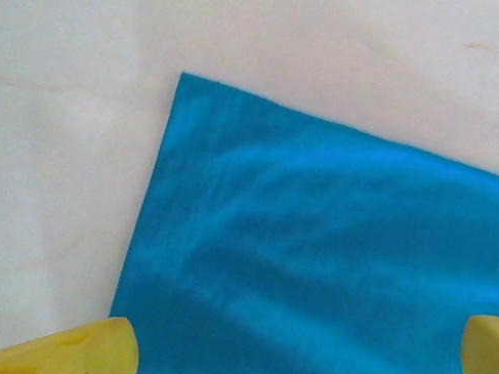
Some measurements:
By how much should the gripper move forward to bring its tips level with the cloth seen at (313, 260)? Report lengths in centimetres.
5.8
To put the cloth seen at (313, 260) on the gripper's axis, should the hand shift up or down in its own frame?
down
